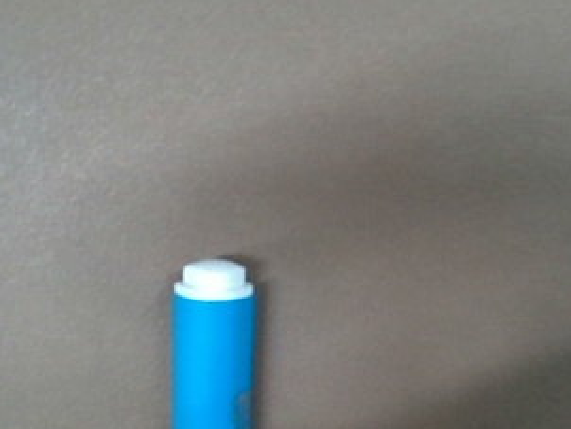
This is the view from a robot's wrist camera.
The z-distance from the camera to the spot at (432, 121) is 146 mm.
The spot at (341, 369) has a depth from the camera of 150 mm.
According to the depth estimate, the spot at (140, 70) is 147 mm from the camera.
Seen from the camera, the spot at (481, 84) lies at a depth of 145 mm.
